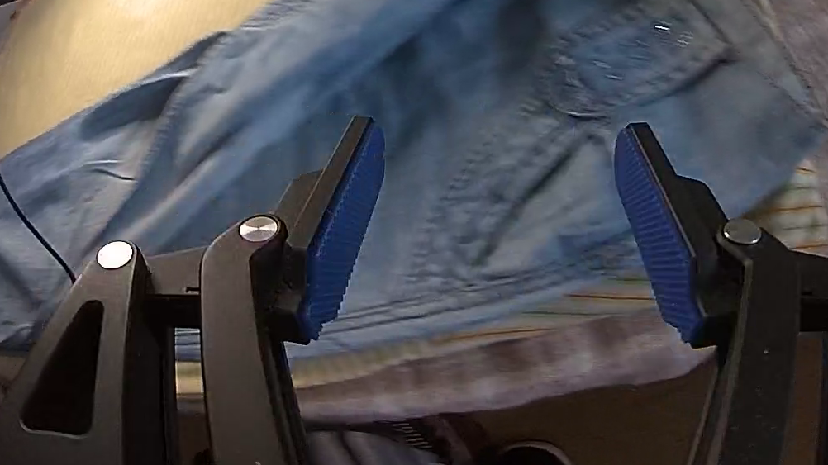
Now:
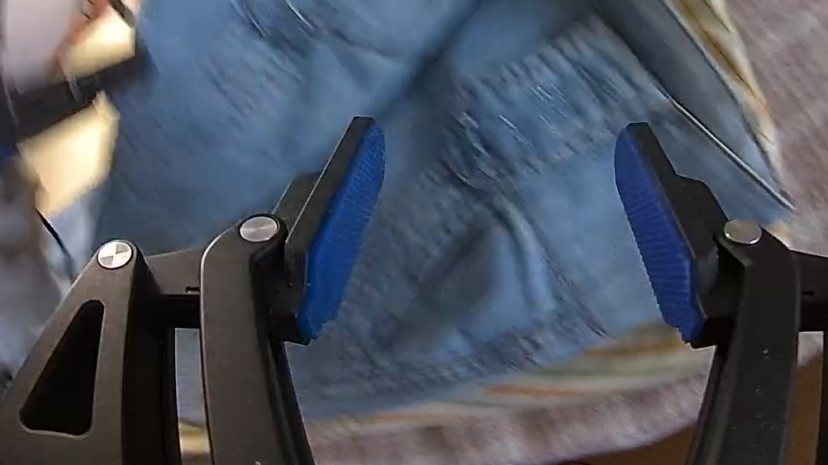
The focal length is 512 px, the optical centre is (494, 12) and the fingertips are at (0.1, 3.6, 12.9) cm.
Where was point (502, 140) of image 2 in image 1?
[596, 79]
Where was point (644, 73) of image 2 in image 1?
[713, 39]
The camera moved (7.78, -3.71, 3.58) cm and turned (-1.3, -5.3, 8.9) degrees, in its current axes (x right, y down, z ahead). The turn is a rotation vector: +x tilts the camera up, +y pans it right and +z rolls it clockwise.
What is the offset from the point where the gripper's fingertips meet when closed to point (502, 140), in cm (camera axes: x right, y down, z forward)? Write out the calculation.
Match in image 1: (596, 79)
Lens distortion: small
With the camera's turn undone = (596, 79) rotated by (1.3, 5.3, -8.9) degrees = (654, 48)
Parallax in x = 654 - 502 = 152 px
Pixels from centre = 654 - 494 = 160 px
Depth = (focal length * move right - pixels from centre * move ahead) / parallax = (512 * 7.78 - 160 * 3.58) / 152 = (3983.36 - 572.8) / 152 = 3410.56 / 152 = 22.4 cm
Right of the camera = (x - centre x) * depth / focal length = (502 - 494) * 22.4 / 512 = 0.3 cm
Down from the camera = (y - centre y) * depth / focal length = (140 - 12) * 22.4 / 512 = 5.6 cm
From the fingertips = (right, down, depth) - fingertips = (0.3, 5.6, 22.4) - (0.1, 3.6, 12.9) = (0.2, 2.0, 9.5) cm
Between the fingers? no
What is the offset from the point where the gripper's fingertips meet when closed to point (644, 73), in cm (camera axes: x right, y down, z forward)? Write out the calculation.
Match in image 1: (713, 39)
Lens distortion: too large to triangulate
Depth ≈ 21.2 cm
Right of the camera ≈ 6.5 cm
Down from the camera ≈ 2.6 cm
From the fingertips = (right, down, depth) - fingertips = (6.5, 2.6, 21.2) - (0.1, 3.6, 12.9) = (6.4, -1.0, 8.3) cm
Between the fingers? no
